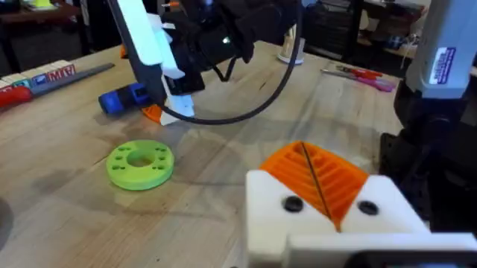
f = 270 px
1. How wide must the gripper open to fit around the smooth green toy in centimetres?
8.6 centimeters
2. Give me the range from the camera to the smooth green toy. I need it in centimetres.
39.6 centimeters
